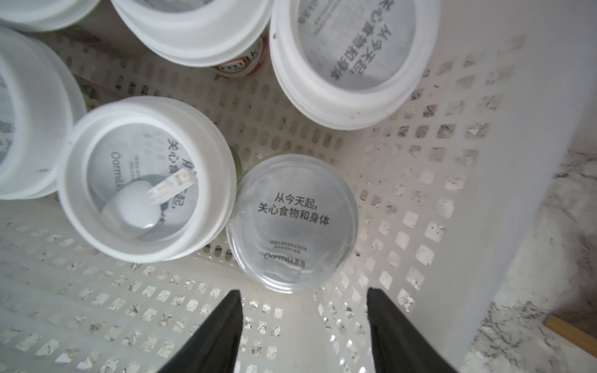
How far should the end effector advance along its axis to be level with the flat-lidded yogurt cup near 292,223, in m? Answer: 0.027 m.
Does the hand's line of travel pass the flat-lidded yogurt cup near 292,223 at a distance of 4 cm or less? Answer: Yes.
